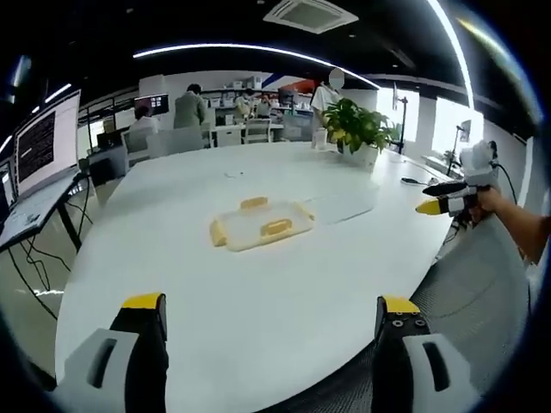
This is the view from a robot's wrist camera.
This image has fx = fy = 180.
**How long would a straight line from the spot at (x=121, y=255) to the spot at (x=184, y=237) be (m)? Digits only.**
0.139

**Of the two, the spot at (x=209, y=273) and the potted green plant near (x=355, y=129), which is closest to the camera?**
spot at (x=209, y=273)

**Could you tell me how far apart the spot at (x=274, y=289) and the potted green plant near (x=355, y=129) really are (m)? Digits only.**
0.771

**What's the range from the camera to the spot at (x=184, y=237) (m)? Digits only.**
0.312

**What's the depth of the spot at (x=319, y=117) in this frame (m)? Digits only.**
1.533

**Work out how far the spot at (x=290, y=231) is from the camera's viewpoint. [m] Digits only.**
0.338

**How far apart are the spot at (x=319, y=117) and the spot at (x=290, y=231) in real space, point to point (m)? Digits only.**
1.580

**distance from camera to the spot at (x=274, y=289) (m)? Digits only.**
0.231

